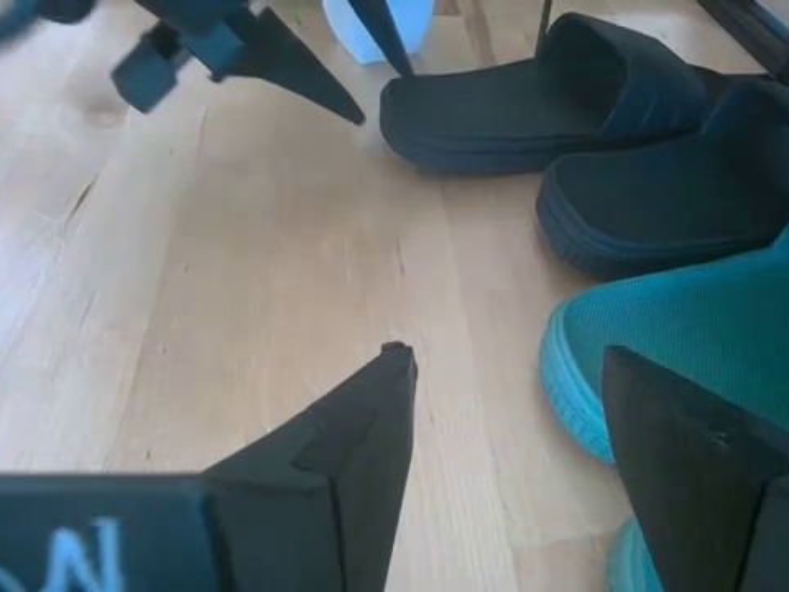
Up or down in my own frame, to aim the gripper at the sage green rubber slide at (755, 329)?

In the gripper's frame, the vertical direction toward the sage green rubber slide at (755, 329) is down.

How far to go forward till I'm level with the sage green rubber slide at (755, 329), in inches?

It's 4.3 inches.

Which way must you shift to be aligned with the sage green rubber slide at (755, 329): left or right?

It's right for the sage green rubber slide at (755, 329).

